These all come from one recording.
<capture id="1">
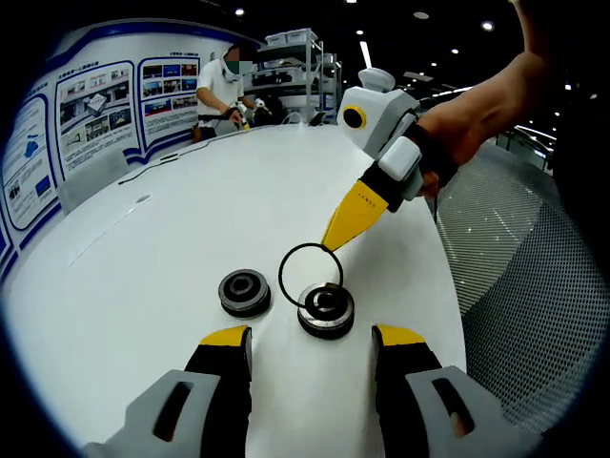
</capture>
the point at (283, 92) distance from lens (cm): 233.4
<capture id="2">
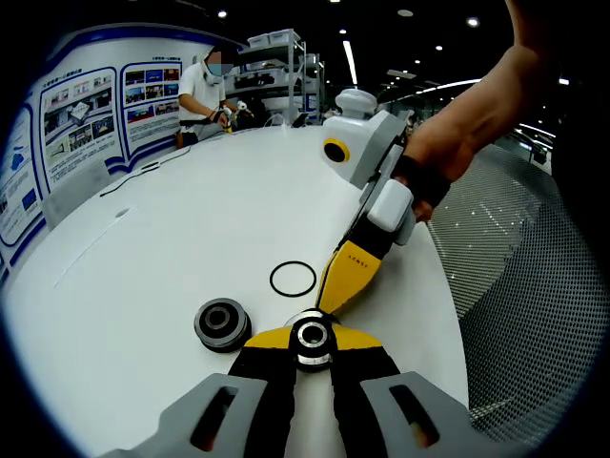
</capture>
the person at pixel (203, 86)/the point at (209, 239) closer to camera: point at (209, 239)
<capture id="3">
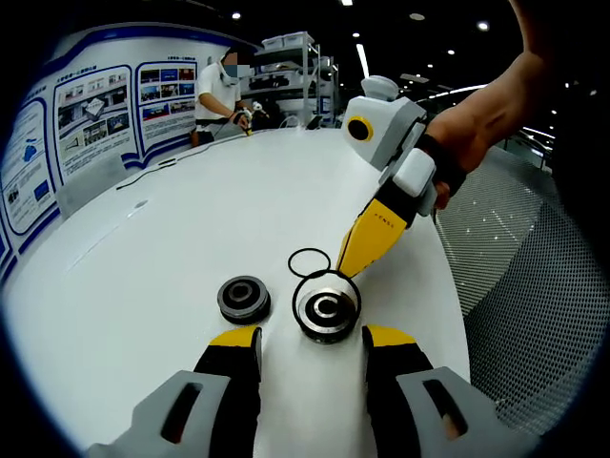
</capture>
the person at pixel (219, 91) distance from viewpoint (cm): 119.2
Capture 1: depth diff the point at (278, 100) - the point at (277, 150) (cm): 164.3
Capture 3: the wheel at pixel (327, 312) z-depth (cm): 13.5
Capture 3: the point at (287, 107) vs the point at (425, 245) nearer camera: point at (425, 245)
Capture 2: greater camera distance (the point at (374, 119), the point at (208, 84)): point at (208, 84)
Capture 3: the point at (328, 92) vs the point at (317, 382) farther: point at (328, 92)
